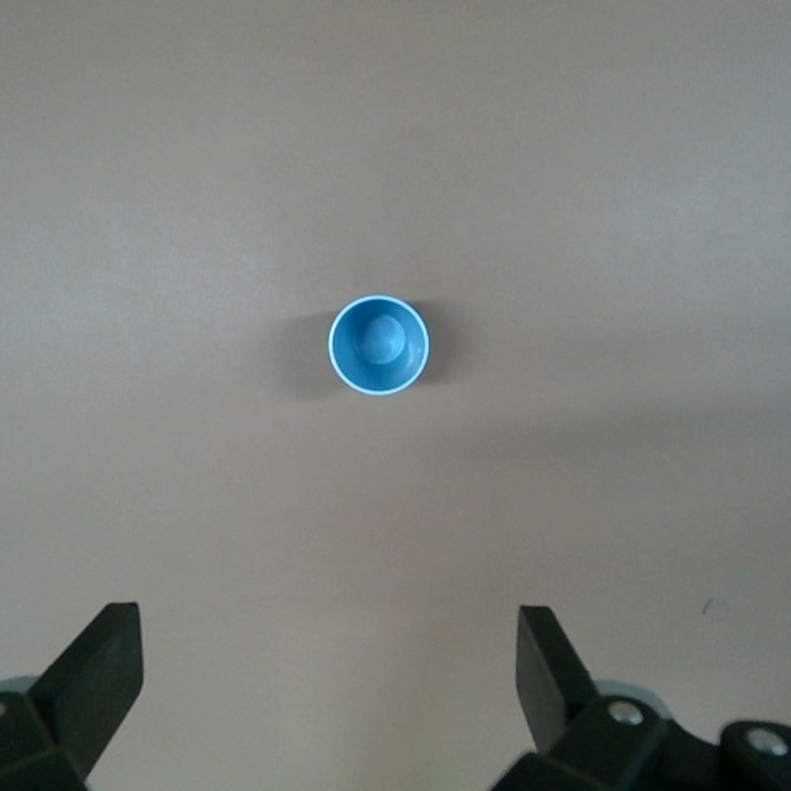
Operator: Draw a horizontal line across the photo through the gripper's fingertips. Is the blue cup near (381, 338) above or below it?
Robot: In the photo, the blue cup near (381, 338) is above the gripper's fingertips.
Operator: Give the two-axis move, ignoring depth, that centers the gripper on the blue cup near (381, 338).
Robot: To face the blue cup near (381, 338) head-on, the hand should translate 0.021 metres to the right and 0.083 metres up.
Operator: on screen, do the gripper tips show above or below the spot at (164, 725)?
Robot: In the picture, the gripper tips are above the spot at (164, 725).
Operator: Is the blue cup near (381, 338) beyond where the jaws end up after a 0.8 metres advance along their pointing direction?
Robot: nope
